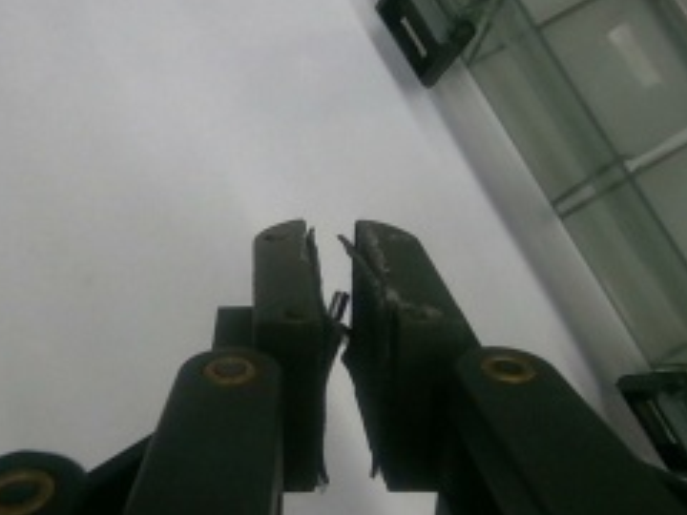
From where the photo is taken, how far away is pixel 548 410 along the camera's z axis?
69 mm

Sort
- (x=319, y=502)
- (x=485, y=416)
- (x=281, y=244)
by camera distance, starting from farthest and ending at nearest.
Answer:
(x=319, y=502), (x=281, y=244), (x=485, y=416)

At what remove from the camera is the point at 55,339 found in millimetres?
167

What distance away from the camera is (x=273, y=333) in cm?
7.9

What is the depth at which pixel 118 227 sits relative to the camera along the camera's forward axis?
0.17 meters

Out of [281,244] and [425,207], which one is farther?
[425,207]

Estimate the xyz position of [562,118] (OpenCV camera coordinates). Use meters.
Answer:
(0.048, -0.030, 0.143)

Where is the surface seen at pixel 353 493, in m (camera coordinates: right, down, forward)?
(0.002, 0.063, 0.164)

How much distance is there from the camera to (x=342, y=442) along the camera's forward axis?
16.6 cm

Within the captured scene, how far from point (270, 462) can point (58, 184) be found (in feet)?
0.47

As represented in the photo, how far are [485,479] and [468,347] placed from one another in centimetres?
1.9

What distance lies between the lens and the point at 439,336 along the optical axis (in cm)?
8.0

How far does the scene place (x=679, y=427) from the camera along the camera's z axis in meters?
0.15

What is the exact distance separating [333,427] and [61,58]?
0.13 metres

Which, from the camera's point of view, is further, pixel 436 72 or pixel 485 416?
pixel 436 72

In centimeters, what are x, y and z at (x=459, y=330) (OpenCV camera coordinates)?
(1.5, 0.9, 8.1)

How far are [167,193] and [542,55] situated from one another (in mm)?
101

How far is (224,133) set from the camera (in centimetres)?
17.7

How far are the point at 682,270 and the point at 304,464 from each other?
0.303 feet

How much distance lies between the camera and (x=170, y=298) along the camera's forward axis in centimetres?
17.0

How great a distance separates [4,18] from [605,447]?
0.639 feet

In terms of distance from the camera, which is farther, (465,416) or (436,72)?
(436,72)

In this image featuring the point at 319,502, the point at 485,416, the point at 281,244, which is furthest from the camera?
the point at 319,502
